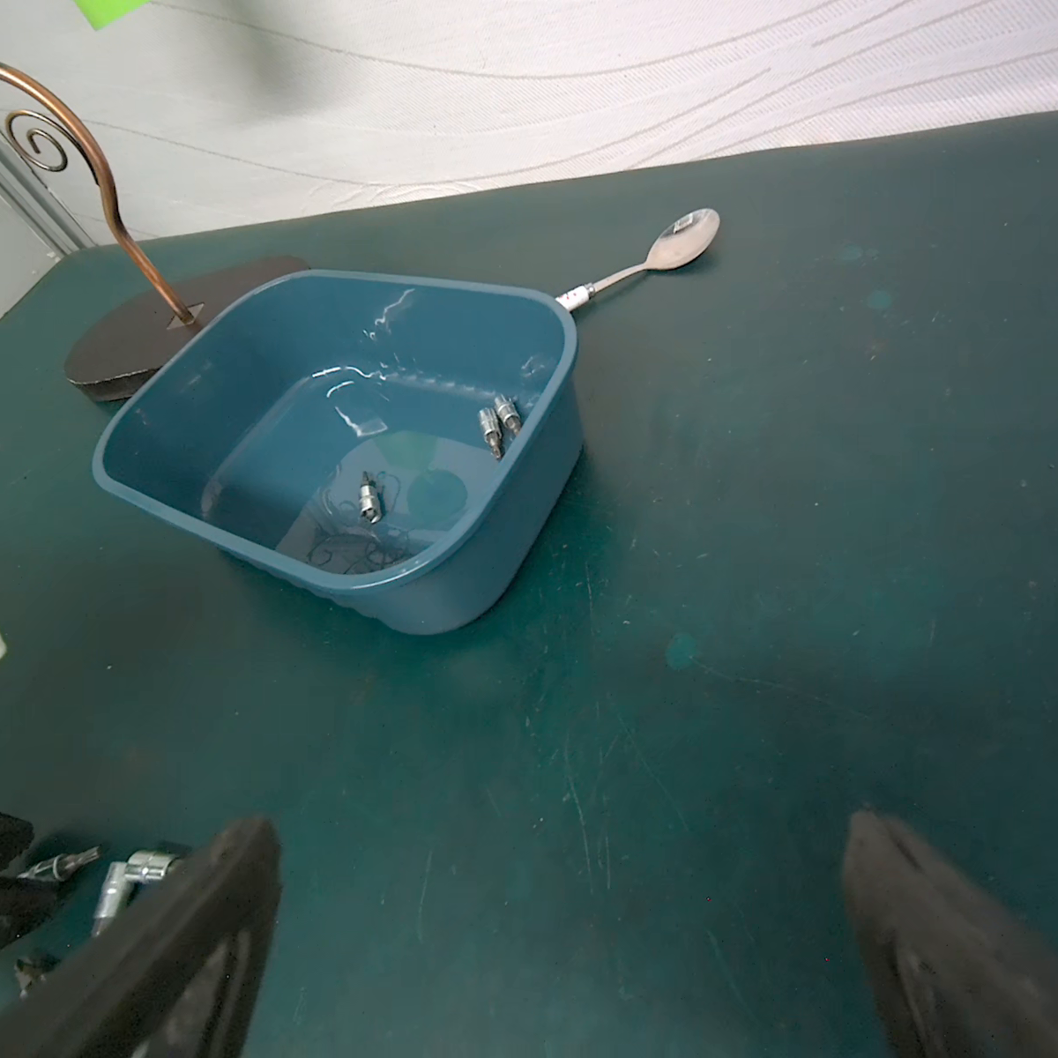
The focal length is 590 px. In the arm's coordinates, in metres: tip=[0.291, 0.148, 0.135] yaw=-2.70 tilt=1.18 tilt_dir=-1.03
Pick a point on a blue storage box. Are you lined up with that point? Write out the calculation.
Blue storage box: at (342, 376)
Where the gripper would land, going straight down: (638, 962)
Gap right in the image ≈ -0.164 m
Gap up in the image ≈ 0.300 m
Image right, in the arm's axes = (cos(yaw), sin(yaw)) = (cos(-2.70), sin(-2.70)) = (-0.904, -0.427)
Image up, in the arm's axes = (-sin(yaw), cos(yaw)) = (0.427, -0.904)
Move = gap right × image right + gap up × image up = -0.164 × (-0.904, -0.427) + 0.300 × (0.427, -0.904) = (0.276, -0.201) m
Target = tip + move = (0.291, 0.148) + (0.276, -0.201) = (0.567, -0.053) m
Distance to move = √(0.276² + (-0.201)²) = 0.341 m
Lined up (within 0.02 m)? 0.341 ≥ 0.02, so no
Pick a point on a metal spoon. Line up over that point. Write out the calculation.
Metal spoon: at (689, 236)
Where the gripper would land, going straight down: (638, 962)
Gap right in the image ≈ 0.073 m
Gap up in the image ≈ 0.364 m
Image right, in the arm's axes = (cos(yaw), sin(yaw)) = (cos(-2.70), sin(-2.70)) = (-0.904, -0.427)
Image up, in the arm's axes = (-sin(yaw), cos(yaw)) = (0.427, -0.904)
Move = gap right × image right + gap up × image up = 0.073 × (-0.904, -0.427) + 0.364 × (0.427, -0.904) = (0.089, -0.360) m
Target = tip + move = (0.291, 0.148) + (0.089, -0.360) = (0.380, -0.212) m
Distance to move = √(0.089² + (-0.360)²) = 0.371 m
Lined up to begin with (within 0.02 m)? 0.371 ≥ 0.02, so no
